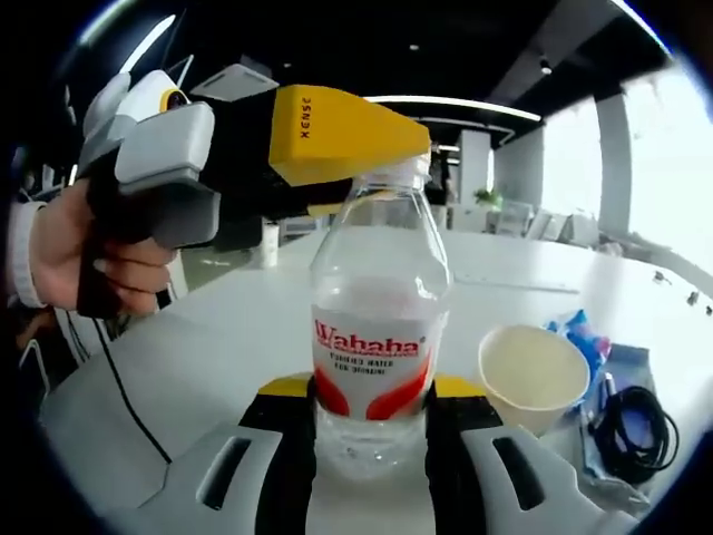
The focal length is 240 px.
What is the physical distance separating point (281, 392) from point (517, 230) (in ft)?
10.635

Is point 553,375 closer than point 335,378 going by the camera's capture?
No

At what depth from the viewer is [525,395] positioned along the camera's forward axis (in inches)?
4.55

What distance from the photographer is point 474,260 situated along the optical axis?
53.4cm

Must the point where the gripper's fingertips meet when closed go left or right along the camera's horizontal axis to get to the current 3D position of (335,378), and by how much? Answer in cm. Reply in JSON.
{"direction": "left", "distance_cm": 2.2}

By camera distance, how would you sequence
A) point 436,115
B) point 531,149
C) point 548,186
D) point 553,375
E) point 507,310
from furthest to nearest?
point 436,115, point 531,149, point 548,186, point 507,310, point 553,375

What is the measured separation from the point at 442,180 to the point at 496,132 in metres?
3.544

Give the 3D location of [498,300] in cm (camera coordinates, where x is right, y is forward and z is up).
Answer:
(20.6, 33.0, -4.4)

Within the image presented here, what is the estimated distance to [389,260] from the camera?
7.0cm

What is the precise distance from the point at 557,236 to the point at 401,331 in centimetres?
290.0

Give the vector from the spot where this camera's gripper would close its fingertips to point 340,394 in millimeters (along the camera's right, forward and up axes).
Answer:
(-21, -50, 11)

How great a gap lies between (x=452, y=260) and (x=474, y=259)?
0.063m

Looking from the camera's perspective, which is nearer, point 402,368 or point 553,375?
point 402,368

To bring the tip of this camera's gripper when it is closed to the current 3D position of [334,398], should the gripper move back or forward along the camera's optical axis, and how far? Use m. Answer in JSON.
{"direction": "back", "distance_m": 0.048}

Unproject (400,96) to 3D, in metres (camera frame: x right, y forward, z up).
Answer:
(0.536, 3.044, 2.859)

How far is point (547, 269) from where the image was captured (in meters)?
0.480

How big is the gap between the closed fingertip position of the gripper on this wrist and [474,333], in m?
0.168

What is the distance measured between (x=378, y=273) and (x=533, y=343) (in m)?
0.119

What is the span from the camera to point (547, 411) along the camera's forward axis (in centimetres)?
6.3

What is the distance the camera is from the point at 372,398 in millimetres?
75

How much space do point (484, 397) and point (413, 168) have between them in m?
0.089

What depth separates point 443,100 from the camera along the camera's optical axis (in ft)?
9.877

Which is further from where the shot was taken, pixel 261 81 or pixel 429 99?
pixel 429 99

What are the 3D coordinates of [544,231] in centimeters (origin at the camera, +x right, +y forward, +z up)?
(138.5, 145.6, 32.0)

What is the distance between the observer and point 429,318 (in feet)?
0.232

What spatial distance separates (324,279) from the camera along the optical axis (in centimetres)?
7.3

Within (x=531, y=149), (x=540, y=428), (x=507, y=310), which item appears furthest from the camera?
(x=531, y=149)
